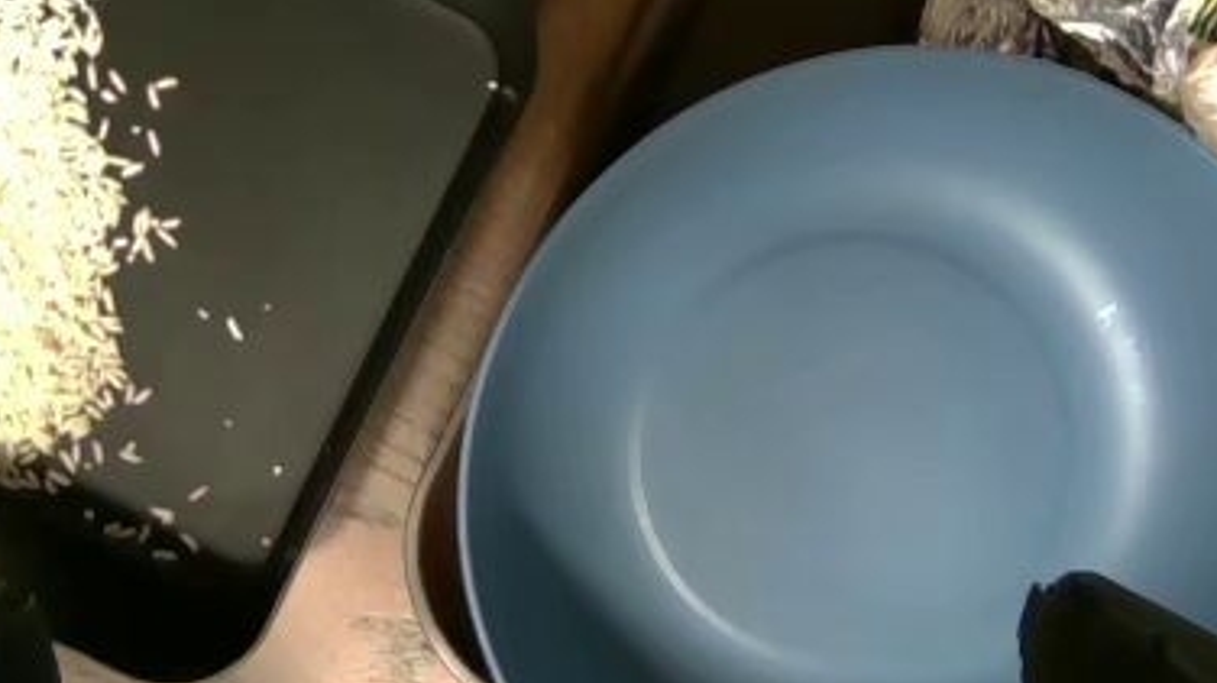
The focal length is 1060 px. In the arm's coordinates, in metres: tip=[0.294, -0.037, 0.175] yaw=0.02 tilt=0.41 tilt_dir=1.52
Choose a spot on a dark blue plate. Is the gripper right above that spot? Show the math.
Dark blue plate: at (917, 364)
Going straight down, the gripper lands at: (510, 387)
Error right in the image ≈ 0.108 m
Error up in the image ≈ 0.000 m
Image right, in the arm's axes = (cos(yaw), sin(yaw)) = (cos(0.02), sin(0.02)) = (1.000, 0.020)
Image up, in the arm's axes = (-sin(yaw), cos(yaw)) = (-0.020, 1.000)
Move = error right × image right + error up × image up = 0.108 × (1.000, 0.020) + 0.000 × (-0.020, 1.000) = (0.108, 0.002) m
Target = tip + move = (0.294, -0.037) + (0.108, 0.002) = (0.402, -0.035) m
Distance to move = √(0.108² + 0.002²) = 0.108 m
Lined up (within 0.02 m)? 0.108 ≥ 0.02, so no
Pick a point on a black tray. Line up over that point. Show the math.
Black tray: at (334, 24)
Going straight down, the gripper lands at: (510, 387)
Error right in the image ≈ -0.045 m
Error up in the image ≈ 0.087 m
Image right, in the arm's axes = (cos(yaw), sin(yaw)) = (cos(0.02), sin(0.02)) = (1.000, 0.020)
Image up, in the arm's axes = (-sin(yaw), cos(yaw)) = (-0.020, 1.000)
Move = error right × image right + error up × image up = -0.045 × (1.000, 0.020) + 0.087 × (-0.020, 1.000) = (-0.047, 0.086) m
Target = tip + move = (0.294, -0.037) + (-0.047, 0.086) = (0.247, 0.049) m
Distance to move = √((-0.047)² + 0.086²) = 0.098 m
Lined up already (within 0.02 m)? 0.098 ≥ 0.02, so no
